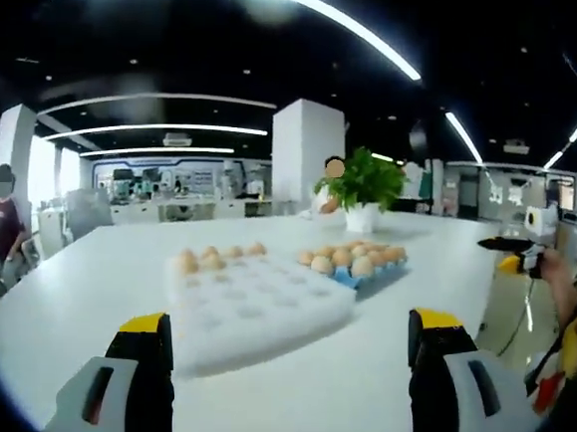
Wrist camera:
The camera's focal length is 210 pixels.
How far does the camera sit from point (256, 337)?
Roughly 20.4 cm

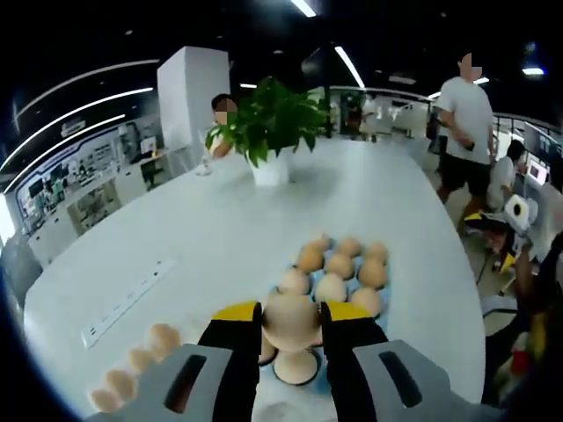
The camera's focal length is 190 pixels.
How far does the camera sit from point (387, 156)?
Roughly 98.4 cm

